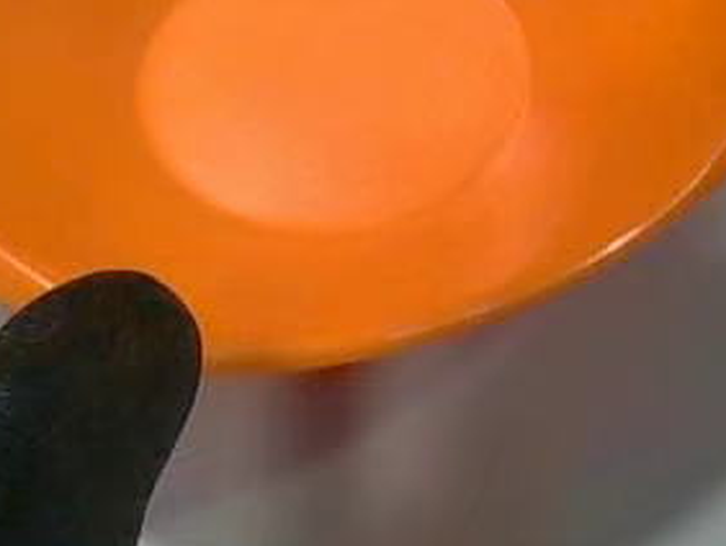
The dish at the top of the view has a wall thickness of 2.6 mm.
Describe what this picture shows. A close-up of a shiny orange bowl or dish above a blurry grey surface, with a dark rounded finger-like piece at the lower left.
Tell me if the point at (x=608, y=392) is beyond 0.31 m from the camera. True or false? false
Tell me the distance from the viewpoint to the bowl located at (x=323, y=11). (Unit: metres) 0.25 m
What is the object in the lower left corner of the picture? It is a dark, rounded finger, probably part of the gripper.
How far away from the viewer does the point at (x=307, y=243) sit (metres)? 0.21 m
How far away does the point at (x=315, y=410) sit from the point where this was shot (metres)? 0.21 m
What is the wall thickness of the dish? 2.6 mm
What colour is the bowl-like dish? Bright orange
